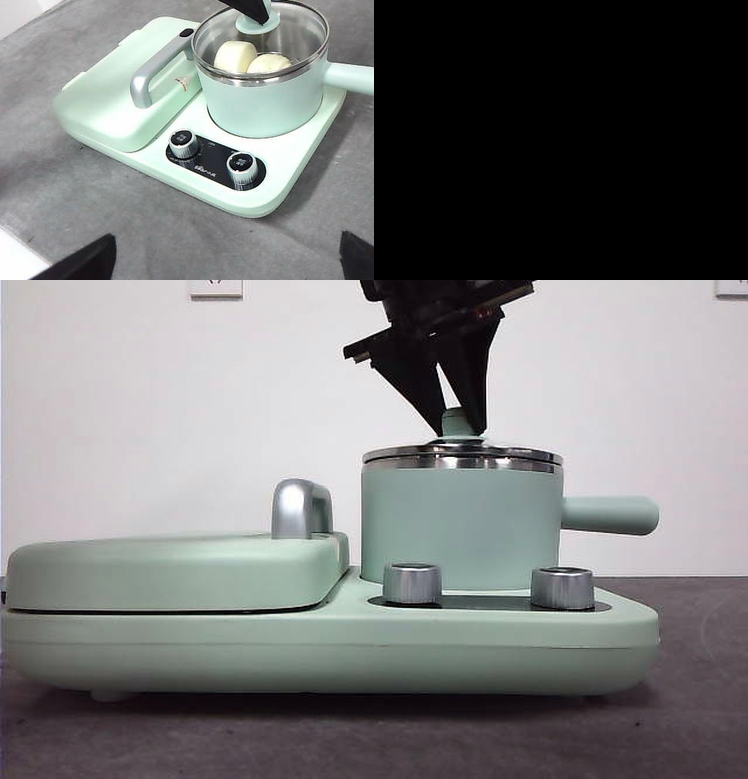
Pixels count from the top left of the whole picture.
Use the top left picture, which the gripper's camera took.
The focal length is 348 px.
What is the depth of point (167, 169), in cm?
41.8
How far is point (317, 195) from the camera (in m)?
0.423
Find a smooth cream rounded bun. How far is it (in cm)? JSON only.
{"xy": [234, 56], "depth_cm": 42.5}
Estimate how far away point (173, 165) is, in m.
0.420
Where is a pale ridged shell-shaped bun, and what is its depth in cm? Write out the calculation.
Position in the image: (269, 63)
Endpoints: (251, 63), (290, 63)
Size in the image = 290 - 251 = 39 px
Physical size ≈ 4.7 cm
Depth = focal length · physical size / size in the image = 348 · 4.7 / 39 = 41.9 cm
